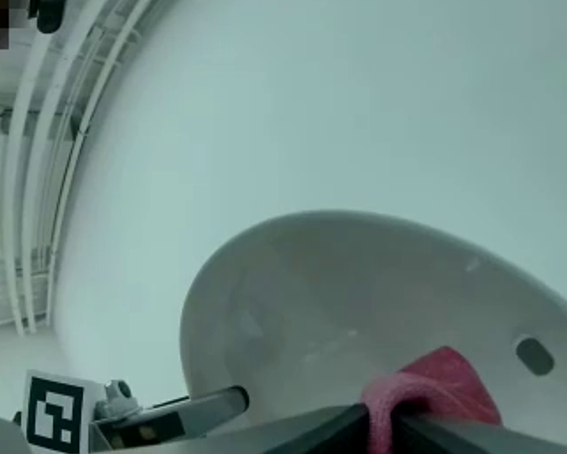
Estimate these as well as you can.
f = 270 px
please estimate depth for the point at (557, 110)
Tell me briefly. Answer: The distance between the lens and the point at (557, 110) is 31.5 cm.
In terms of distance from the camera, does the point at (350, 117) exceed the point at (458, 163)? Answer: Yep.
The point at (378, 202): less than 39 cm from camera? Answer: Nope.
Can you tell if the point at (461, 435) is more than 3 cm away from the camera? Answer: Yep.
